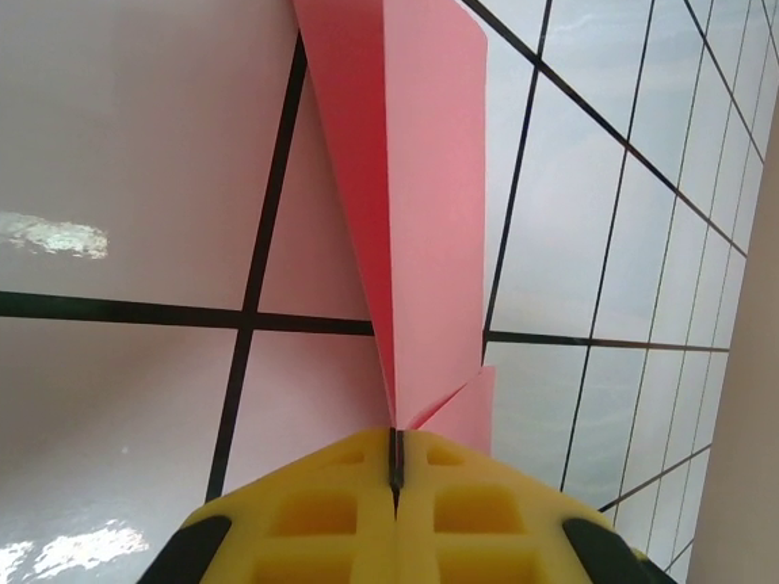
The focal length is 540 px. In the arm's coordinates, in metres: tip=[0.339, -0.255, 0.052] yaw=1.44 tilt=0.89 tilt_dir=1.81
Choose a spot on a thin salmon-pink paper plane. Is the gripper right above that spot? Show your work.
Thin salmon-pink paper plane: at (396, 52)
Where the gripper would land: (254, 391)
Error right in the picture ~ 0.040 m
Error up in the picture ~ 0.078 m
Picture right, in the arm's axes = (cos(yaw), sin(yaw)) = (cos(1.44), sin(1.44)) = (0.130, 0.991)
Picture up, in the arm's axes = (-sin(yaw), cos(yaw)) = (-0.991, 0.130)
Move = error right * picture right + error up * picture up = 0.040 * (0.130, 0.991) + 0.078 * (-0.991, 0.130) = (-0.072, 0.050) m
Goal = tip + move = (0.339, -0.255) + (-0.072, 0.050) = (0.267, -0.205) m
Distance to move = sqrt((-0.072)**2 + 0.050**2) = 0.088 m
Lined up (within 0.02 m)? 0.088 >= 0.02, so no
